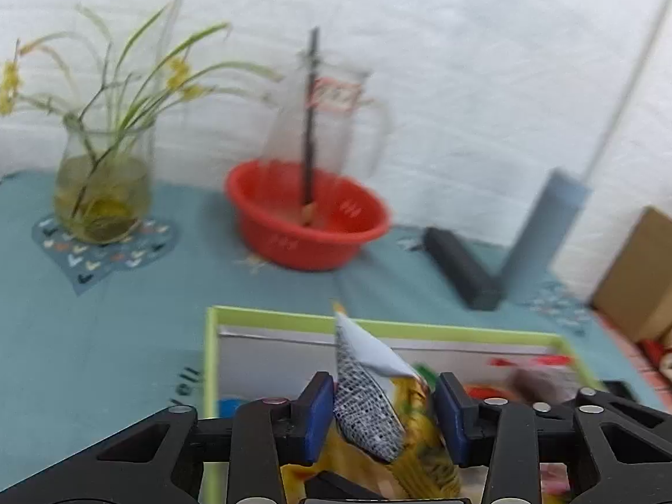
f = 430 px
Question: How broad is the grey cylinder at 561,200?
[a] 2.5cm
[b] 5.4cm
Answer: [b]

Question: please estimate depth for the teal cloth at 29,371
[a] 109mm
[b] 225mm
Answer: [b]

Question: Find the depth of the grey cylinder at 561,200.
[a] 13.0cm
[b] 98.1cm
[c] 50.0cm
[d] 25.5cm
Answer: [c]

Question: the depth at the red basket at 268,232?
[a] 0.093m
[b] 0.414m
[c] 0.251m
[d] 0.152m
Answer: [b]

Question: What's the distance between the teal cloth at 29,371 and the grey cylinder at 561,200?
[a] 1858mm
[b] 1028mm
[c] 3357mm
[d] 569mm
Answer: [d]

